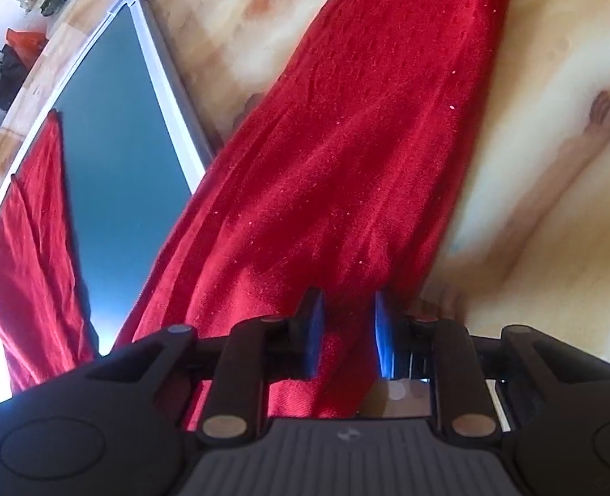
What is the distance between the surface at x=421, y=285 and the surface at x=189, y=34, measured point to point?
26.7 cm.
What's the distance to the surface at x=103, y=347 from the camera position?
26.6 cm.
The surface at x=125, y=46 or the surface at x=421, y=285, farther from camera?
The surface at x=125, y=46.
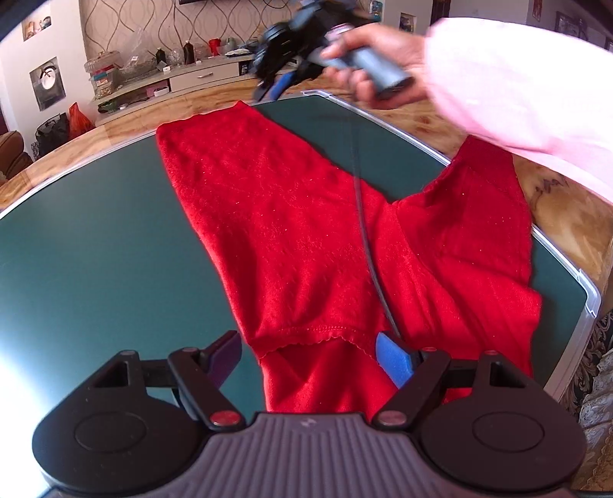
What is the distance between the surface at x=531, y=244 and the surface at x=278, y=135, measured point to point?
34.7 cm.
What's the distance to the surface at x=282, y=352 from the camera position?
16.2 cm.
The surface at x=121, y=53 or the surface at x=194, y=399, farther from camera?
The surface at x=121, y=53.
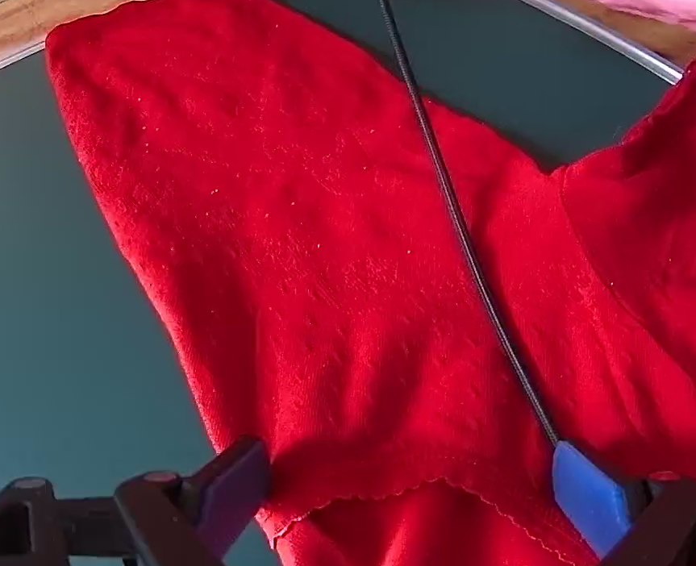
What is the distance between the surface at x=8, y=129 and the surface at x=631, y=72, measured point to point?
39.5 cm.
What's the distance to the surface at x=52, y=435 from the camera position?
18.7 cm.
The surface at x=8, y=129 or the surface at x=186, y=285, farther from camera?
The surface at x=8, y=129.
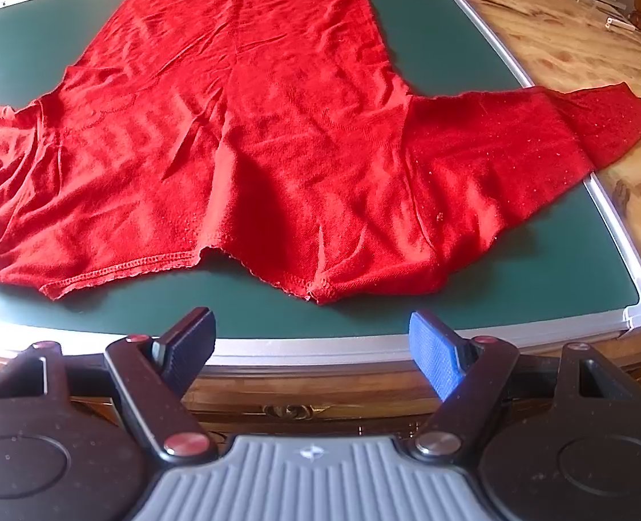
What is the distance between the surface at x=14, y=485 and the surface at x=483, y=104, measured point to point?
43.0 cm.
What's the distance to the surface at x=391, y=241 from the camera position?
27.1 cm.
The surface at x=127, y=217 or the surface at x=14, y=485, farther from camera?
The surface at x=127, y=217.
